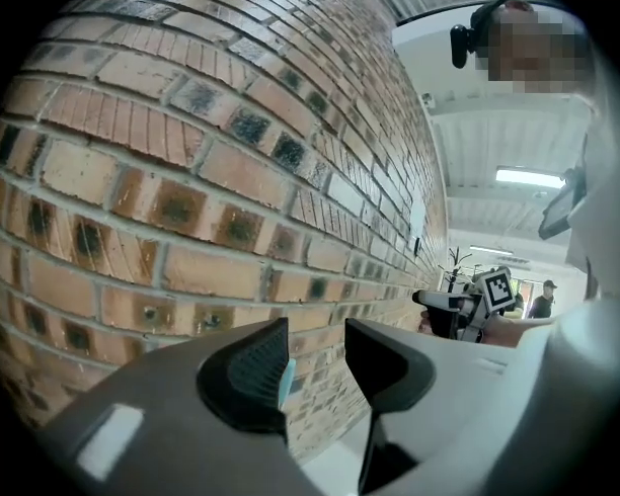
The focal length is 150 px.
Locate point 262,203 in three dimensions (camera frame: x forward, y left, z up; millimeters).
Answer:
(187, 60, 56)

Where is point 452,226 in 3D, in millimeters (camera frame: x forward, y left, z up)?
(2494, -3006, 468)

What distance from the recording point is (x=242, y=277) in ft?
0.60

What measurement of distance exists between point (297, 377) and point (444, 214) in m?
2.57

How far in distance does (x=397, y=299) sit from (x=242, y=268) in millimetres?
691

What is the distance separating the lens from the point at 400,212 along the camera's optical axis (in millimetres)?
490

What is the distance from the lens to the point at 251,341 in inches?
2.45

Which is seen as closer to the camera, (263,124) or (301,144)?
(263,124)

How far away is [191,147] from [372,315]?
579 millimetres

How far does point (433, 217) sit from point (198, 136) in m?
1.46

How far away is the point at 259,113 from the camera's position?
0.518 feet

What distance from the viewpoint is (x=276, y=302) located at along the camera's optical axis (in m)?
0.22

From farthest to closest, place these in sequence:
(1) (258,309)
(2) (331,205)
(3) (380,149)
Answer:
(3) (380,149)
(2) (331,205)
(1) (258,309)

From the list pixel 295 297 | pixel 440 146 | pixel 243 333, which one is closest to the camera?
pixel 243 333

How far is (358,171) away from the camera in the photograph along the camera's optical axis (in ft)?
0.99

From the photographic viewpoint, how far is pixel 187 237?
0.451ft

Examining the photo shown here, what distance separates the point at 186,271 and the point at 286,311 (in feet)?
0.51

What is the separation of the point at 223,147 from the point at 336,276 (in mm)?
282

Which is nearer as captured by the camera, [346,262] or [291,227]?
[291,227]

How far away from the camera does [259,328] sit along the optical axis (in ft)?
0.25

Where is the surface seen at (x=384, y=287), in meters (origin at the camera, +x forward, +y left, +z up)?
(0.486, -0.258, -0.139)

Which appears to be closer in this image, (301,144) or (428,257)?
(301,144)

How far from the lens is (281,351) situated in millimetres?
84
